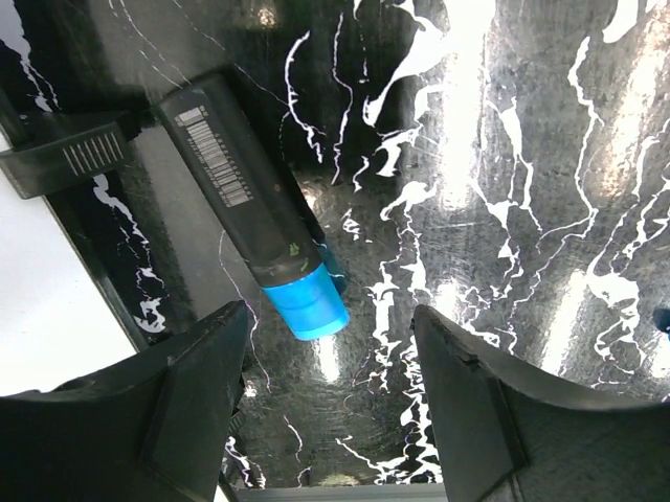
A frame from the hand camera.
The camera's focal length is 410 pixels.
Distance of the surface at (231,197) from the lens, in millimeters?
around 134 millimetres
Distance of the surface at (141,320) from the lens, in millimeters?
around 190 millimetres
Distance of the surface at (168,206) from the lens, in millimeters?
around 153 millimetres
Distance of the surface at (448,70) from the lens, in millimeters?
around 124 millimetres
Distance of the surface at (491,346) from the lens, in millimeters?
around 99 millimetres
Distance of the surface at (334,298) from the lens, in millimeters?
around 164 millimetres
